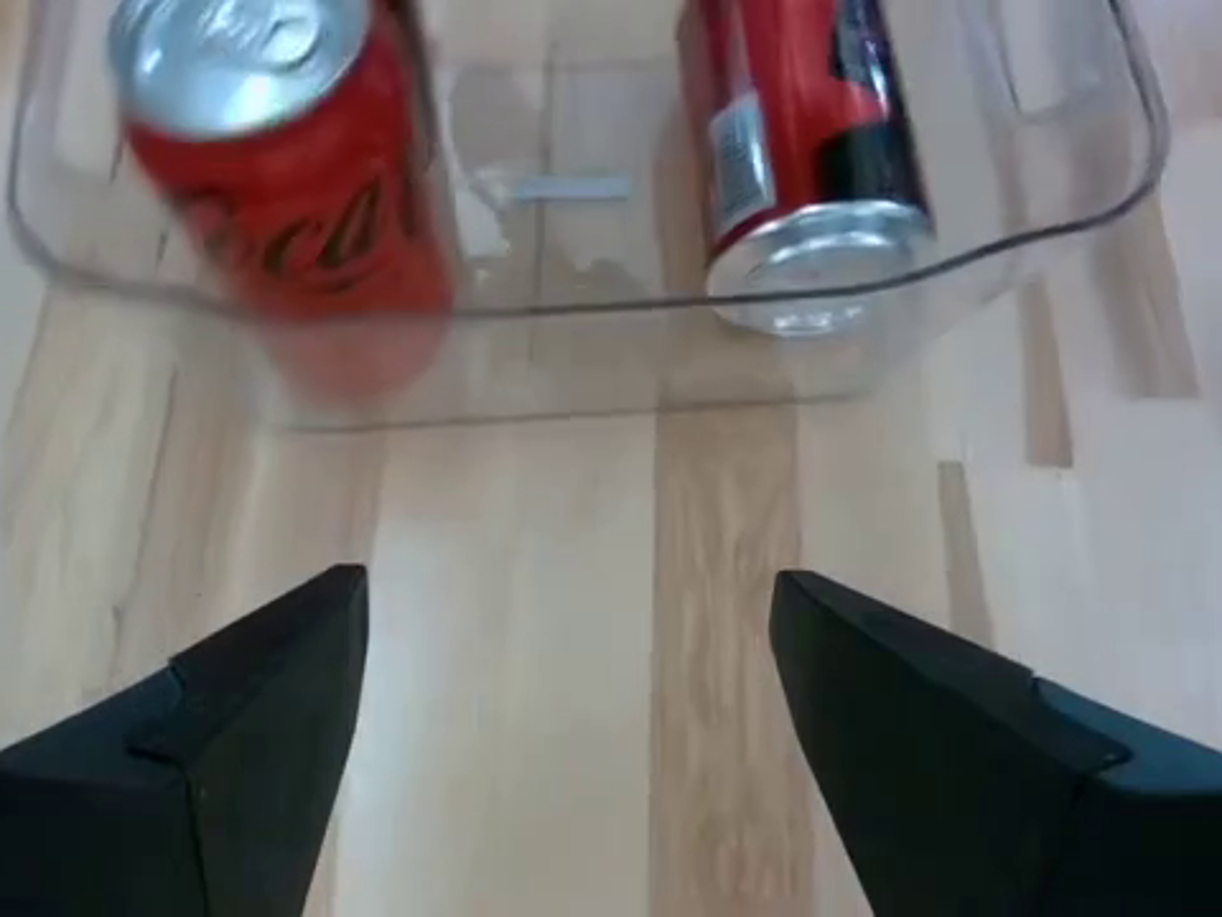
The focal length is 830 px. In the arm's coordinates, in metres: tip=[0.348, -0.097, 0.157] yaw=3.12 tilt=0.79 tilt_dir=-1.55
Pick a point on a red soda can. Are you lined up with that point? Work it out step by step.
Red soda can: pixel (821, 225)
Where the gripper would land if lowered vertically: (552, 743)
Gap right in the image: about 0.073 m
Gap up in the image: about 0.122 m
Image right, in the arm's axes = (cos(yaw), sin(yaw)) = (cos(3.12), sin(3.12)) = (-1.000, 0.022)
Image up, in the arm's axes = (-sin(yaw), cos(yaw)) = (-0.022, -1.000)
Move = gap right * image right + gap up * image up = 0.073 * (-1.000, 0.022) + 0.122 * (-0.022, -1.000) = (-0.076, -0.120) m
Target = tip + move = (0.348, -0.097) + (-0.076, -0.120) = (0.272, -0.217) m
Distance to move = sqrt((-0.076)^2 + (-0.120)^2) = 0.142 m
Lined up (within 0.02 m)? 0.142 >= 0.02, so no
